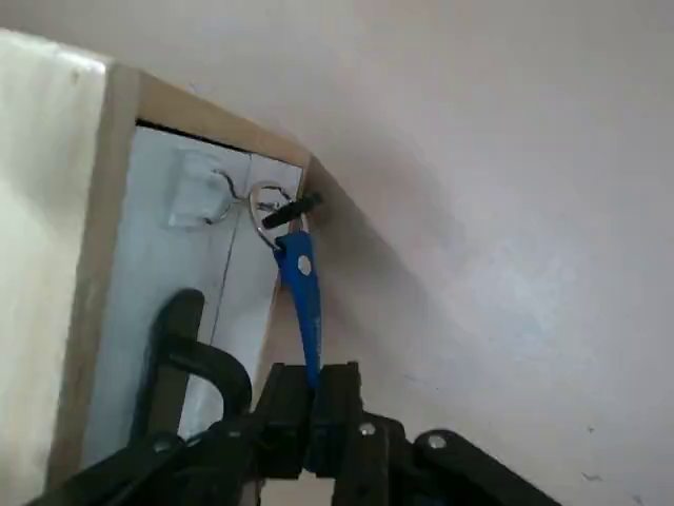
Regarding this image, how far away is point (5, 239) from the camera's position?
98 millimetres

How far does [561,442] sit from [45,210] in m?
0.337

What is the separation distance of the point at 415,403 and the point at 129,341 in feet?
0.756

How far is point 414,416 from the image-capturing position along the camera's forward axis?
1.009 feet

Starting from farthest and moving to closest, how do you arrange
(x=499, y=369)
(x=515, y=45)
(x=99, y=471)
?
(x=499, y=369), (x=515, y=45), (x=99, y=471)

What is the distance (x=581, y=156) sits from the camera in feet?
0.870

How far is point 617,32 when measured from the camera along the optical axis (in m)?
0.253

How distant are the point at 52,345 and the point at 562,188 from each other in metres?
0.286

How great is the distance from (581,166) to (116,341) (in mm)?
282

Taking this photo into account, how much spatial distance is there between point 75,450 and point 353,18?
281 millimetres

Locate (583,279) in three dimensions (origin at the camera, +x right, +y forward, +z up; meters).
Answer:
(0.166, 0.276, -0.015)

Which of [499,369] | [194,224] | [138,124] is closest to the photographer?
[138,124]

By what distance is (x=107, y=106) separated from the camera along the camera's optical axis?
0.094 metres

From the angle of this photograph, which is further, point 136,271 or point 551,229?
point 551,229

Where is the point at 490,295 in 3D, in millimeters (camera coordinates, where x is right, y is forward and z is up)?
(106, 286, -27)

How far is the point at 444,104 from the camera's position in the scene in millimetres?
273

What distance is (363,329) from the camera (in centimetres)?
30.3

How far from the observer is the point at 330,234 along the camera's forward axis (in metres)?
0.297

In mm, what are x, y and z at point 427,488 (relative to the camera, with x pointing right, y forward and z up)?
(20, 91, -52)

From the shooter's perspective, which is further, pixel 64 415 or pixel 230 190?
pixel 230 190

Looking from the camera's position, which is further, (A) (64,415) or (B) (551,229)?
(B) (551,229)

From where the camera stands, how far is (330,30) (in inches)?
10.89

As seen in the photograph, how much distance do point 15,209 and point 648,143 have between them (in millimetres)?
325
